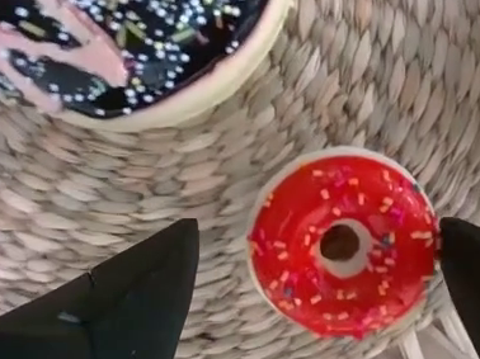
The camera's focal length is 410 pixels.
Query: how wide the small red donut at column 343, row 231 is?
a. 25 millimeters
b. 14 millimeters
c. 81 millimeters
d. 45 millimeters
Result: d.
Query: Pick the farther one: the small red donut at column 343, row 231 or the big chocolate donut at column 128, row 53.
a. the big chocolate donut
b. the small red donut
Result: b.
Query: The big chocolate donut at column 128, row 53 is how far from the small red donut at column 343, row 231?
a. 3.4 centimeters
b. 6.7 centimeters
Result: b.
